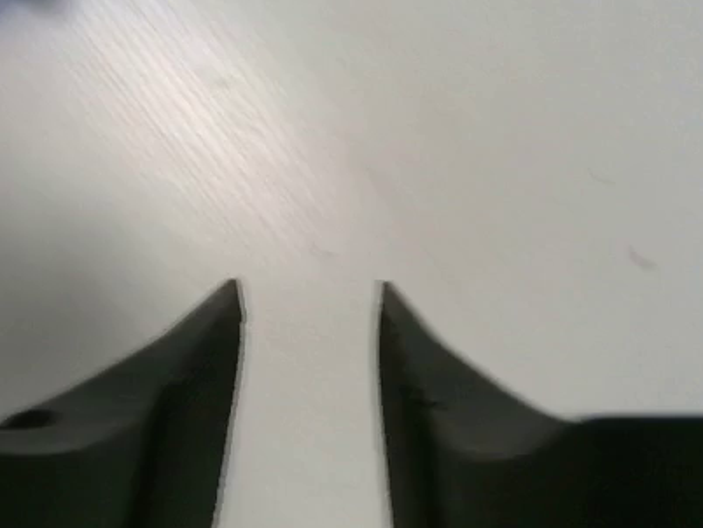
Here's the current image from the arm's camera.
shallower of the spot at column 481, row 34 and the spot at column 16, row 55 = spot at column 16, row 55
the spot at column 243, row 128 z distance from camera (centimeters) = 29.3
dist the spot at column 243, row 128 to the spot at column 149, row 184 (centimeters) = 4.7
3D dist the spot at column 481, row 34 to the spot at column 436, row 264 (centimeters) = 11.5
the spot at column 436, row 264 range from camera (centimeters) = 33.8
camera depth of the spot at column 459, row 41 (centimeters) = 32.5
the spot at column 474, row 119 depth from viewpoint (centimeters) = 33.5
